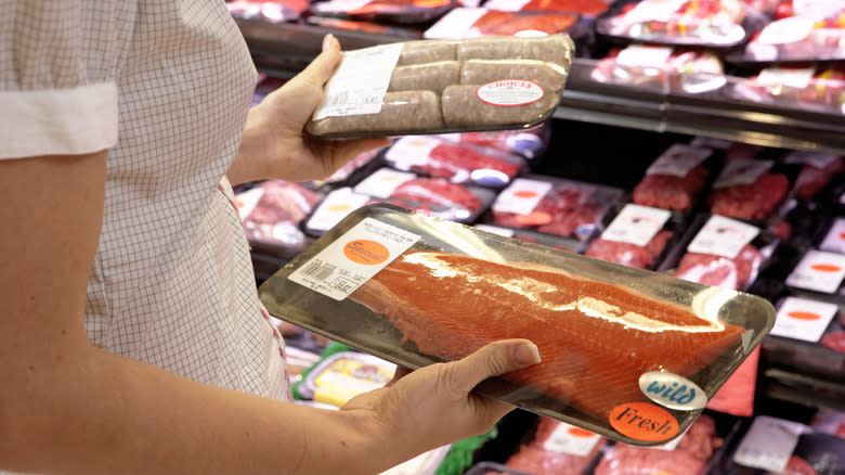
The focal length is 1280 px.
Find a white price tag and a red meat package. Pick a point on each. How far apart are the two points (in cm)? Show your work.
White price tag: at (353, 258), depth ≈ 103.7 cm
Red meat package: at (498, 23), depth ≈ 156.1 cm
Gap in the image plane ≈ 31.5 cm
Depth gap = 156.1 − 103.7 = 52.4 cm
Total distance = √(gap in the image plane² + depth gap²) = √(31.5² + 52.4²) = 61.1 cm
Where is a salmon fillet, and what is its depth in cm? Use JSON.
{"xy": [549, 317], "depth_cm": 95.3}
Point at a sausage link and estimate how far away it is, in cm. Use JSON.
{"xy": [388, 117], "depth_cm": 107.2}
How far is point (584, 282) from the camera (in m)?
0.986
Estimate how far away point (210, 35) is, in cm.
76.7
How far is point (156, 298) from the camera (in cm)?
79.8
